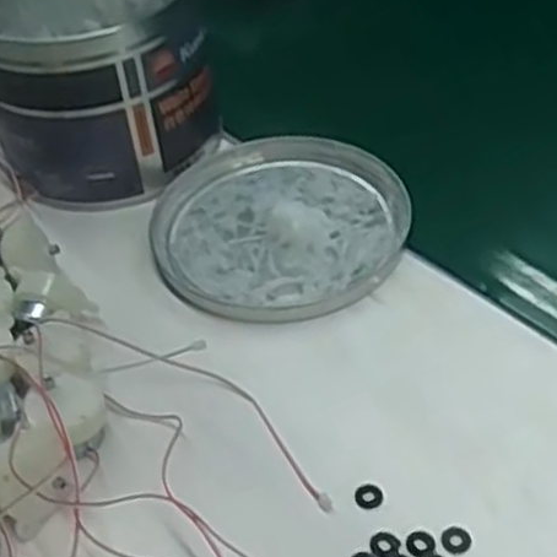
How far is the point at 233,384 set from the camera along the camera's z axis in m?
0.388

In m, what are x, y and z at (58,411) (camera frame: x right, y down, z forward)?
(-0.088, 0.053, 0.349)

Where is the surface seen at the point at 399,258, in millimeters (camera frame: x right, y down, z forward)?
(58, -10, 434)

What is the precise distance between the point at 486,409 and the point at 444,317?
0.052 meters

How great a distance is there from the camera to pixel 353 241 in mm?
447

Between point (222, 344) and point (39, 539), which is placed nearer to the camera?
point (39, 539)

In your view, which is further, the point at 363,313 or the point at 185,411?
the point at 363,313

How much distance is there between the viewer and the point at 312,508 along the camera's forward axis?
33.6 cm

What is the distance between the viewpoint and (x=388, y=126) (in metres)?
0.902

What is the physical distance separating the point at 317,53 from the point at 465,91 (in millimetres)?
220

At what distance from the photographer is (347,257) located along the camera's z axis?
1.443ft

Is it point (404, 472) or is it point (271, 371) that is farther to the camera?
point (271, 371)

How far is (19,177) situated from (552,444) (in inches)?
12.20

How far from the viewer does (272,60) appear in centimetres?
74.6

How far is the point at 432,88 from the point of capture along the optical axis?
0.906 meters

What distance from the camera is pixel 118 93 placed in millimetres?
436

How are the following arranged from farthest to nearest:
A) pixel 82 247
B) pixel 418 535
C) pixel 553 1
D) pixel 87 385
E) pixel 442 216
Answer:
pixel 442 216, pixel 553 1, pixel 82 247, pixel 87 385, pixel 418 535

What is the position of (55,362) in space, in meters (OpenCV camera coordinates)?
(-0.094, 0.035, 0.367)

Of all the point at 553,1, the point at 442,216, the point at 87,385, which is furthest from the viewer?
the point at 442,216

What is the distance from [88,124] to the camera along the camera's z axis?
440 millimetres

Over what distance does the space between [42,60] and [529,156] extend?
2.204 feet

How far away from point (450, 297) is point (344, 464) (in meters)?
0.107

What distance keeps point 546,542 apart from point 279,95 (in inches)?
21.49
